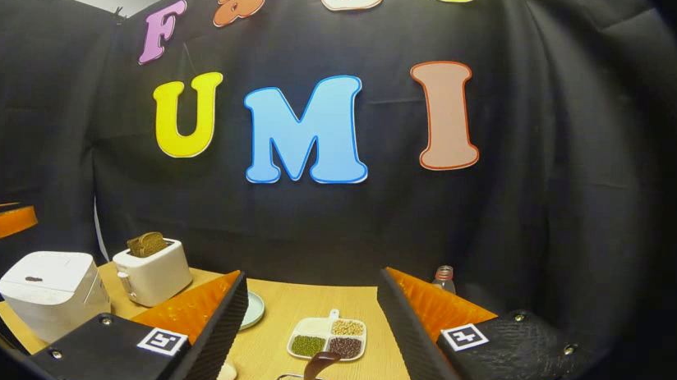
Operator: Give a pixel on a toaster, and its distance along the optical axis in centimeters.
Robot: (153, 269), 53cm
